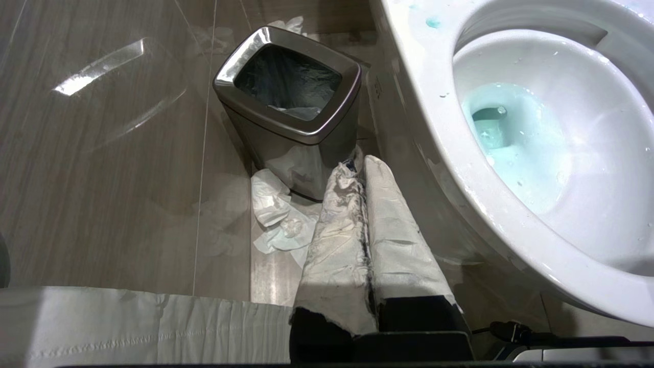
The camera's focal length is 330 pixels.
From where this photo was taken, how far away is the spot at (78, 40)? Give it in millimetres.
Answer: 298 millimeters
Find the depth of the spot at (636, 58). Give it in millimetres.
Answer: 442 millimeters
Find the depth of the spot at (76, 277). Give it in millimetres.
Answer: 270 millimeters
